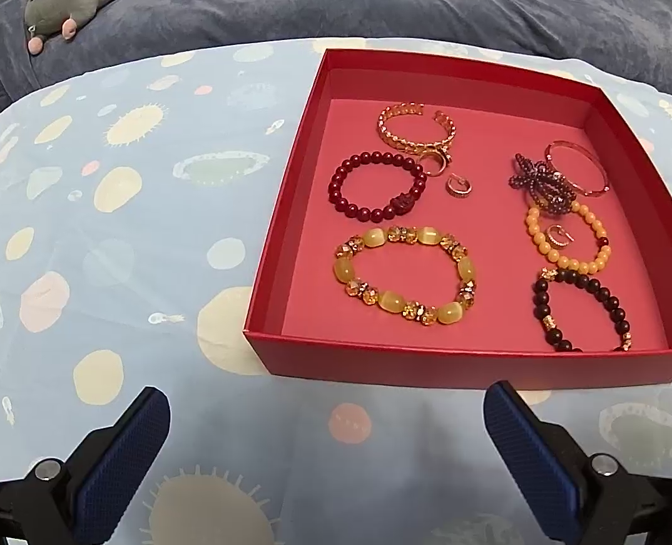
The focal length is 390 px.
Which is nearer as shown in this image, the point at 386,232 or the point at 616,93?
the point at 386,232

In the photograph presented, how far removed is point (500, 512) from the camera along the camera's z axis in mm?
137

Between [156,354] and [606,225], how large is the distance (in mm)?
298

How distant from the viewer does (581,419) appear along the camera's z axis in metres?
0.157

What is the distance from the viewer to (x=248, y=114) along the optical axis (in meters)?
0.303

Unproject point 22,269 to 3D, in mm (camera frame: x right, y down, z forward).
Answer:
(-237, -2, 222)

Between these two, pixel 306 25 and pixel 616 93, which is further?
pixel 306 25

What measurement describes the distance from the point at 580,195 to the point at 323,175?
0.621 ft

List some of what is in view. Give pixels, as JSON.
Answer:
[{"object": "yellow bracelet", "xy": [407, 274]}]

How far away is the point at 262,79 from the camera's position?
13.27 inches

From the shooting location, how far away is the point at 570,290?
19.6 centimetres

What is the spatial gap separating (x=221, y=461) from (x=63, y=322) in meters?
0.137

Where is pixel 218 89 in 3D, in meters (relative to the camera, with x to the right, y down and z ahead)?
(-0.113, -0.178, 0.332)

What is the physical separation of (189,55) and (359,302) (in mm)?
391

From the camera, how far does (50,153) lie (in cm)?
30.4

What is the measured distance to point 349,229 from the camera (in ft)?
0.741

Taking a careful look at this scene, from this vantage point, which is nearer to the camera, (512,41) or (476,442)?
(476,442)

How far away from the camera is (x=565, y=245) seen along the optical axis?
0.694ft
